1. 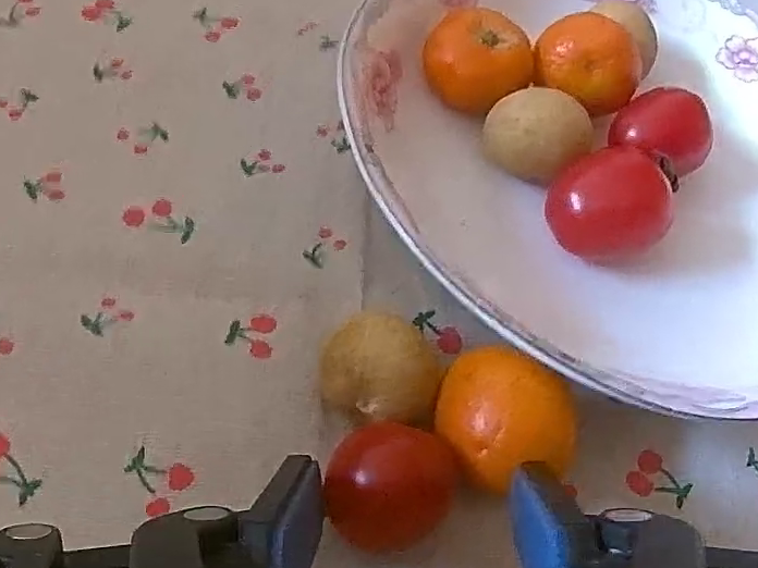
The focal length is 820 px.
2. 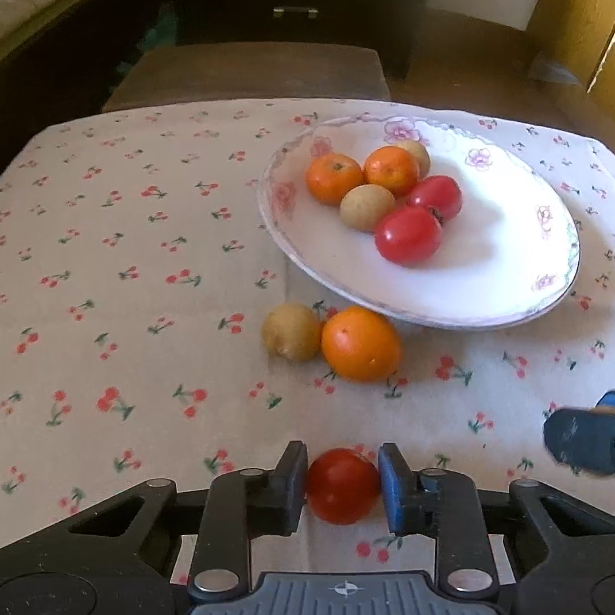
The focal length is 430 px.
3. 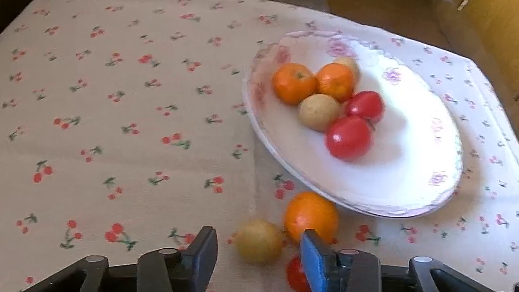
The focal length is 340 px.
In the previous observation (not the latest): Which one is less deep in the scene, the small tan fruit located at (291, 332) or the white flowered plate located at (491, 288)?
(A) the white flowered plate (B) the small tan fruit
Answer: B
